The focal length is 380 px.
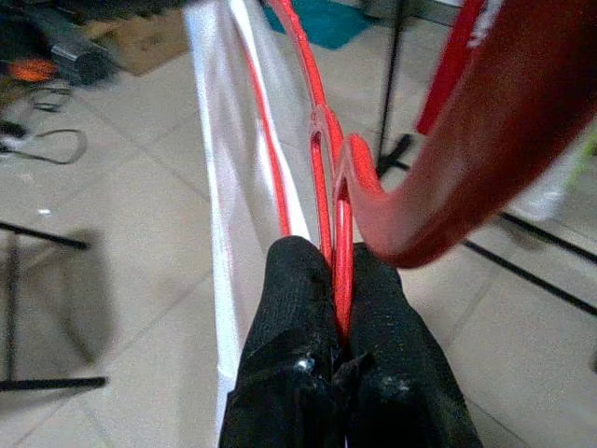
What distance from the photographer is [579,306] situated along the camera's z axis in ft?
2.755

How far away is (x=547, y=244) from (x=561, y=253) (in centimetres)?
3.6

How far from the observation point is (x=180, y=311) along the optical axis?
0.909 m

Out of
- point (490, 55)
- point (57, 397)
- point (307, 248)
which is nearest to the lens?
point (490, 55)

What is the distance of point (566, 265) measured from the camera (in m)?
0.891

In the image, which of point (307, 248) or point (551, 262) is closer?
point (307, 248)

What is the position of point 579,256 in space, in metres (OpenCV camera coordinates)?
(0.674, 0.085, 0.899)

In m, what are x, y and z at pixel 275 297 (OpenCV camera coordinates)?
(-0.004, 0.014, 0.070)

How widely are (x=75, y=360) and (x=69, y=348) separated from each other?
3.8 cm

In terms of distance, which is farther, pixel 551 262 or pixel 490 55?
pixel 551 262

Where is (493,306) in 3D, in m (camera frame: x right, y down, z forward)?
(0.447, 0.197, 0.860)

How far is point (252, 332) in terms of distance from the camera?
6.8 cm

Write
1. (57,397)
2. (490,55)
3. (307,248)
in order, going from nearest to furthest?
(490,55) → (307,248) → (57,397)

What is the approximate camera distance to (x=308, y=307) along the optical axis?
0.218 feet

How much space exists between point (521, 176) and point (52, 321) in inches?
44.62

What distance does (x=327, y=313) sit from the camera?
6.6 cm

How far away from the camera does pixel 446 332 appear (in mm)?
835

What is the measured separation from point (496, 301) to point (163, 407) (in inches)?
30.56

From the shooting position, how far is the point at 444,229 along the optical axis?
6.5cm

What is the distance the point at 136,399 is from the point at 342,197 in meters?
0.899

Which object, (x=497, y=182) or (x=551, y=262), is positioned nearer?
(x=497, y=182)

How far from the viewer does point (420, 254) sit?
0.221 ft

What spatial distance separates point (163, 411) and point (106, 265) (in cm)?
43.0
